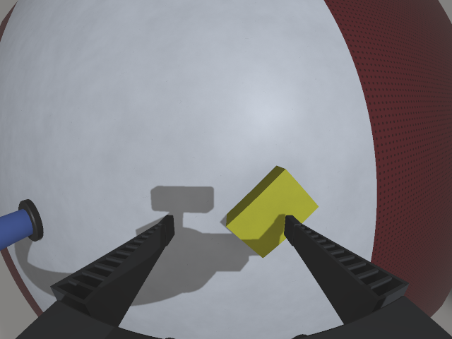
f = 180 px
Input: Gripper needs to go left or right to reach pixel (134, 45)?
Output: Left.
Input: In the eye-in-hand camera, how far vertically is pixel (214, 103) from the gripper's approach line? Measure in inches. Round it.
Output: 5 inches up.
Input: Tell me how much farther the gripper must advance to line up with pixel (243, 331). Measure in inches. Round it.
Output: 2 inches.
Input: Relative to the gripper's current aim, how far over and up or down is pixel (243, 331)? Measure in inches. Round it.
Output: 1 inch right, then 9 inches down.
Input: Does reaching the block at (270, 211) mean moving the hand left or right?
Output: Right.
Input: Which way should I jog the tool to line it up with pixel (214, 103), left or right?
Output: Left.
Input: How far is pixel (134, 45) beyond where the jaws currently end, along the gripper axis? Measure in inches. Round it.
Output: 2 inches.
